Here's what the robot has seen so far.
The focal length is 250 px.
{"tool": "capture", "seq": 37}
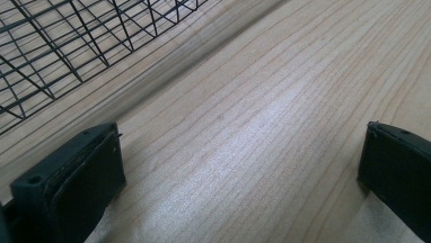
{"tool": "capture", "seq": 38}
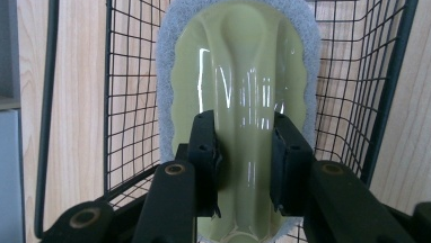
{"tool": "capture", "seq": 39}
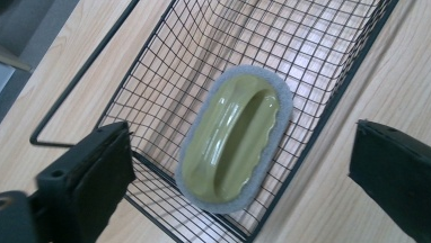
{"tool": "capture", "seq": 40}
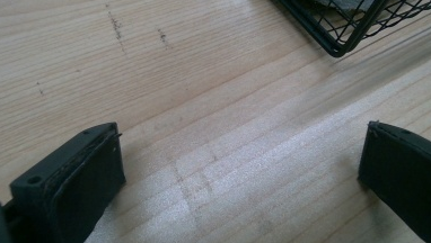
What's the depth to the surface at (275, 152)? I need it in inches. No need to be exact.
4 inches
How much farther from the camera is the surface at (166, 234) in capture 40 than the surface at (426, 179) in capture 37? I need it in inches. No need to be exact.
1 inch
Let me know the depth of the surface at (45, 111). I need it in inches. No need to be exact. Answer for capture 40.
4 inches
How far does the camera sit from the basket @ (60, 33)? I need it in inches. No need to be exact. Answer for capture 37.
5 inches
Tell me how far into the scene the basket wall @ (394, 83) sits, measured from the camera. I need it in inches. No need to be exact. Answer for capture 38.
4 inches
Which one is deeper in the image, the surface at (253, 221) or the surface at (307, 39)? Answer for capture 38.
the surface at (307, 39)
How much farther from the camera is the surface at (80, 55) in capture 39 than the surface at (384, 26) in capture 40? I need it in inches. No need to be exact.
8 inches
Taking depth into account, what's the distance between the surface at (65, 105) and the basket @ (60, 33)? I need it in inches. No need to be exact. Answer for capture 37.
2 inches
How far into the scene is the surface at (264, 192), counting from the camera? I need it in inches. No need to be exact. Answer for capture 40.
4 inches
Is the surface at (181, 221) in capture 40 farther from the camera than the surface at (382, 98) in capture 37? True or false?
false
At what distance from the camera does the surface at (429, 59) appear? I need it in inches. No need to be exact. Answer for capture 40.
5 inches
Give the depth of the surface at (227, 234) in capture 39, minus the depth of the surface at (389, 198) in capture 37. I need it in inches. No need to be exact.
6 inches
